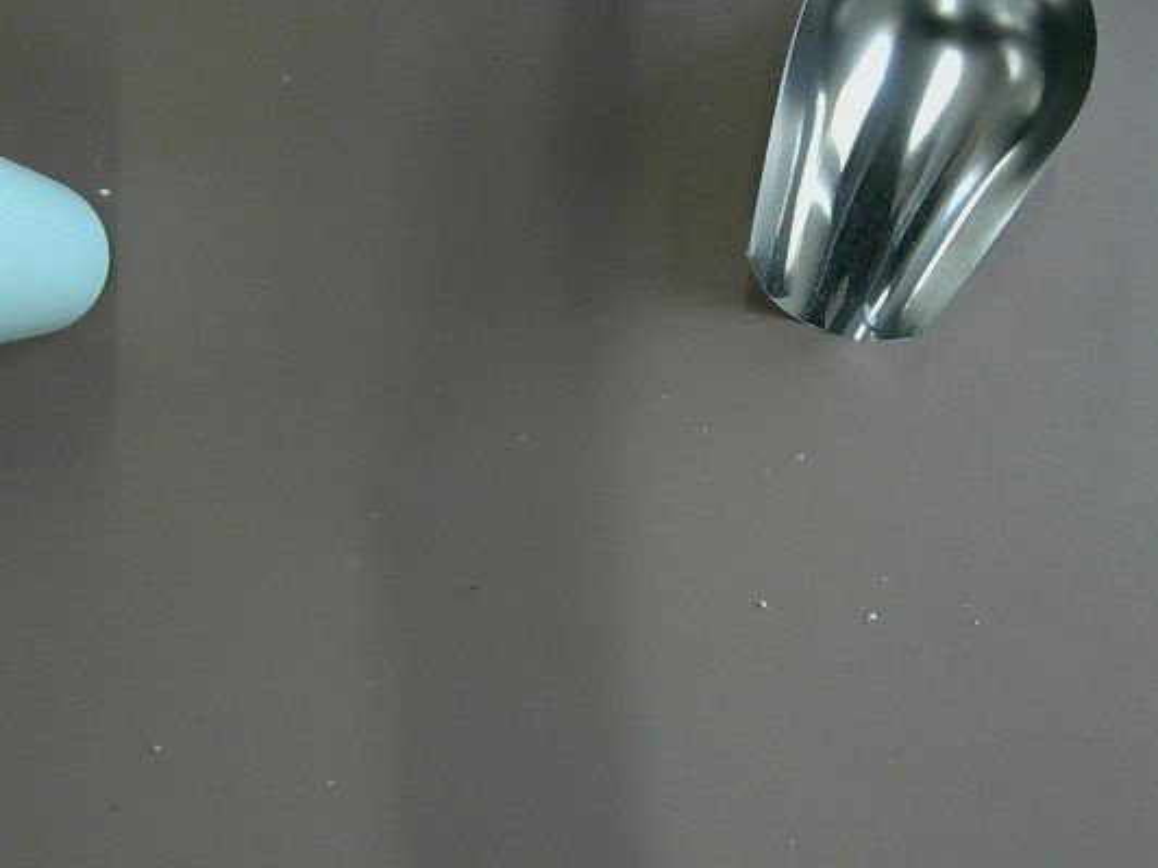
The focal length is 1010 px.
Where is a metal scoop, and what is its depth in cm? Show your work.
Pixel: (941, 57)
Edges: (795, 32), (1074, 115)
Size in pixels = √((1074 − 795)² + (115 − 32)²) = 291 px
Physical size ≈ 9.6 cm
Distance = focal length × physical size / size in pixels = 1010 × 9.6 / 291 = 33.3 cm
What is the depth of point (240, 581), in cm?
37.0
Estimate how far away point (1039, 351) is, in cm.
36.6
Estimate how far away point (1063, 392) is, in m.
0.37
